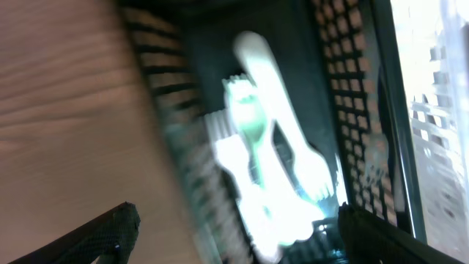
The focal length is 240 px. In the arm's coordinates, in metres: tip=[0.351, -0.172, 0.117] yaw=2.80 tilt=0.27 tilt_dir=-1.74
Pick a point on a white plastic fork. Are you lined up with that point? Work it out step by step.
White plastic fork: at (229, 147)
Spot straight below the gripper: (242, 142)
Gap right in the image ≈ -0.012 m
Gap up in the image ≈ -0.005 m
Image right, in the arm's axes = (cos(yaw), sin(yaw)) = (cos(2.80), sin(2.80)) = (-0.942, 0.335)
Image up, in the arm's axes = (-sin(yaw), cos(yaw)) = (-0.335, -0.942)
Move = gap right × image right + gap up × image up = -0.012 × (-0.942, 0.335) + (-0.005) × (-0.335, -0.942) = (0.013, 0.001) m
Goal = tip + move = (0.351, -0.172) + (0.013, 0.001) = (0.364, -0.171) m
Distance to move = √(0.013² + 0.001²) = 0.013 m
Lined up (within 0.02 m)? 0.013 < 0.02, so yes
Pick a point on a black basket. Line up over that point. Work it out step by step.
Black basket: at (331, 37)
Spot straight below the gripper: (242, 142)
Gap right in the image ≈ 0.072 m
Gap up in the image ≈ 0.091 m
Image right, in the arm's axes = (cos(yaw), sin(yaw)) = (cos(2.80), sin(2.80)) = (-0.942, 0.335)
Image up, in the arm's axes = (-sin(yaw), cos(yaw)) = (-0.335, -0.942)
Move = gap right × image right + gap up × image up = 0.072 × (-0.942, 0.335) + 0.091 × (-0.335, -0.942) = (-0.098, -0.062) m
Goal = tip + move = (0.351, -0.172) + (-0.098, -0.062) = (0.253, -0.234) m
Distance to move = √((-0.098)² + (-0.062)²) = 0.116 m
Lined up to begin with (within 0.02 m)? 0.116 ≥ 0.02, so no
